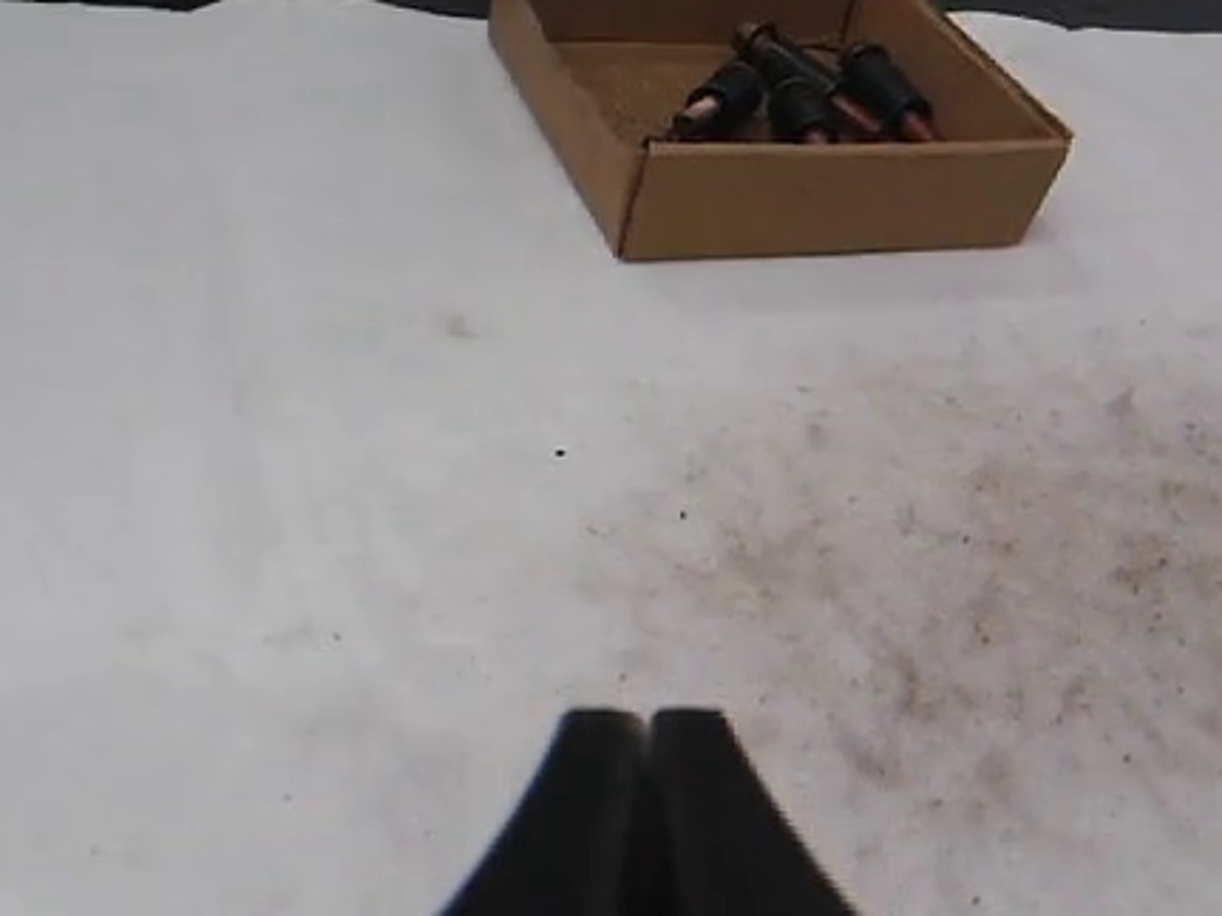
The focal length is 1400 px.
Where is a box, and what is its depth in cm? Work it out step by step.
Pixel: (834, 199)
Edges: (522, 94), (1052, 113)
Span in the image = sqrt((1052 - 522)^2 + (113 - 94)^2) = 530 px
True span: about 18.0 cm
Depth = focal length * true span / span in the image = 1400 * 18.0 / 530 = 47.5 cm
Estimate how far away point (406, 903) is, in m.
0.25
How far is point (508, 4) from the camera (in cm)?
49.2
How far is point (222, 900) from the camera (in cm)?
24.4
